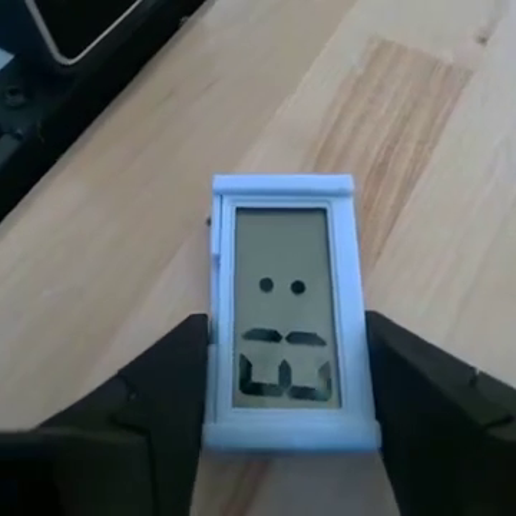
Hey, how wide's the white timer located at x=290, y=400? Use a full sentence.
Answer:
The real width of the white timer located at x=290, y=400 is roughly 3.2 cm.
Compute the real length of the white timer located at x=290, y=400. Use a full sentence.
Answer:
Judging from the image, the white timer located at x=290, y=400 is about 6.1 cm long.
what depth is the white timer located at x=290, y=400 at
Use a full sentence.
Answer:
Relative to the camera, the white timer located at x=290, y=400 sits at a depth of 9.4 cm.
